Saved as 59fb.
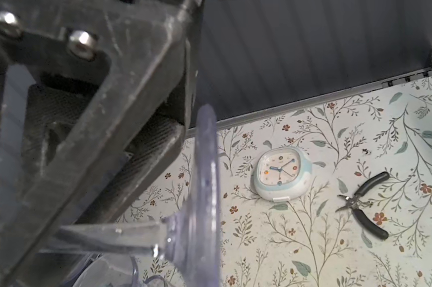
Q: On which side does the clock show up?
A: Right.
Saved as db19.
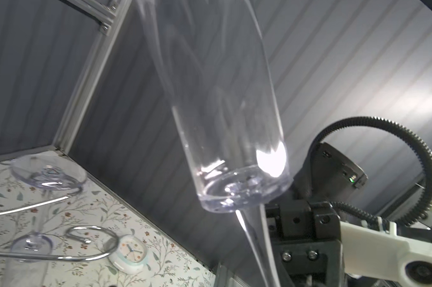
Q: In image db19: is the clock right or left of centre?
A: Left.
